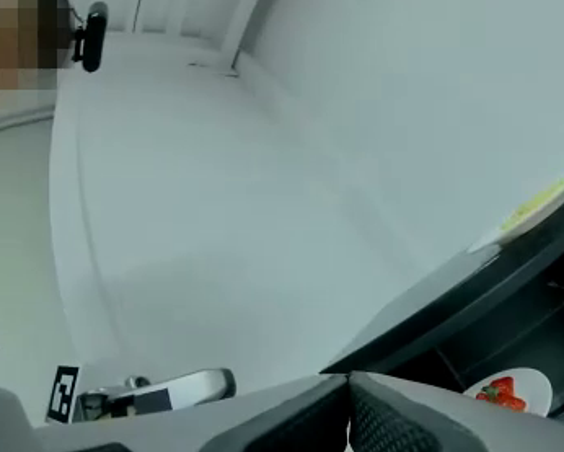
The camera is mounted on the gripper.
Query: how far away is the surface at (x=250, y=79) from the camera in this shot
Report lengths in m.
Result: 1.469 m.
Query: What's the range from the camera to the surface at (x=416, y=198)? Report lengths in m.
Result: 0.810 m.
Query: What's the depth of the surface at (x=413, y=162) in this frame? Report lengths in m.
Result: 0.801 m.
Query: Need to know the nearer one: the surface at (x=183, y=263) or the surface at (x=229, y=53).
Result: The surface at (x=183, y=263).
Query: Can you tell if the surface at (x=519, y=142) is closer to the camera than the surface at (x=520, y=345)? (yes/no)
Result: No.
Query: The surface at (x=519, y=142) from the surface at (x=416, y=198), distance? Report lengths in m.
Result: 0.400 m.
